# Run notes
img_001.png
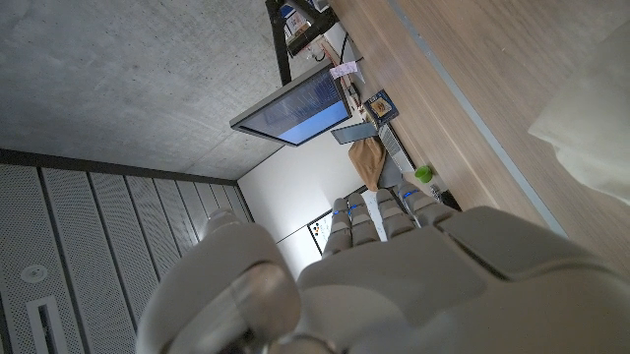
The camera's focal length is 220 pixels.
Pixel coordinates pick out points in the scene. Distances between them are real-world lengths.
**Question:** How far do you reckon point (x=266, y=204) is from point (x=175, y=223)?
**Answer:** approximately 104 centimeters

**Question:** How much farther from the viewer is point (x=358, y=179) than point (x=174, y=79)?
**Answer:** approximately 110 centimeters

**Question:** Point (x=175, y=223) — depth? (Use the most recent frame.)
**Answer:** approximately 169 centimeters

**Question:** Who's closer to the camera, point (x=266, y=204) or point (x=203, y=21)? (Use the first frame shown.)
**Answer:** point (x=203, y=21)

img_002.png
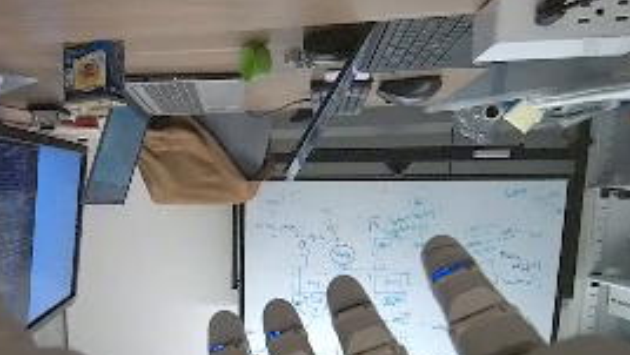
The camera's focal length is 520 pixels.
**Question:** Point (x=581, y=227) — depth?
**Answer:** approximately 217 centimeters

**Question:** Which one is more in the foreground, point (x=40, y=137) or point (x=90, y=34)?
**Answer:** point (x=90, y=34)

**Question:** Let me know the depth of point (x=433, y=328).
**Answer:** approximately 210 centimeters

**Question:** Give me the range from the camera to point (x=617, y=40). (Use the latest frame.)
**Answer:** approximately 60 centimeters

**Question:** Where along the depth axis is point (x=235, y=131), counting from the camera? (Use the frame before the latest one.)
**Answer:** approximately 190 centimeters

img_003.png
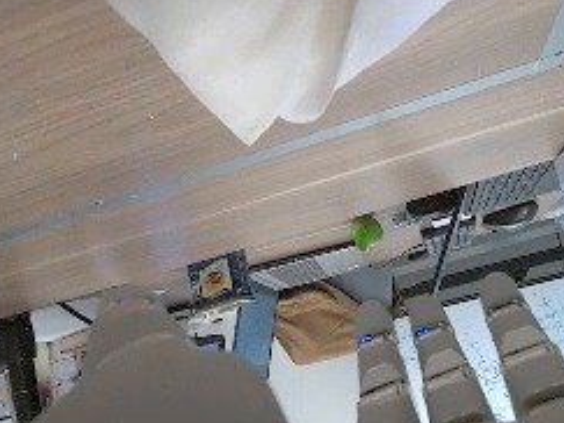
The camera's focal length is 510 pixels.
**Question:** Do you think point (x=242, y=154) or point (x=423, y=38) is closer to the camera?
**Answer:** point (x=423, y=38)

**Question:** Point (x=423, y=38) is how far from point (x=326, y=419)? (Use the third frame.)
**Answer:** approximately 222 centimeters

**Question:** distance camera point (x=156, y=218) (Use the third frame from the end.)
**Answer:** approximately 157 centimeters

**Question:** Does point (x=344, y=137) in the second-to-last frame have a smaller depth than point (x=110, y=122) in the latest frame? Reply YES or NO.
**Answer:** NO

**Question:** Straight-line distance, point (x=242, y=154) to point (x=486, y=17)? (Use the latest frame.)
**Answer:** approximately 18 centimeters

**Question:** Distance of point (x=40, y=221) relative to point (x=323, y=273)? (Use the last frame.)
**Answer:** approximately 86 centimeters

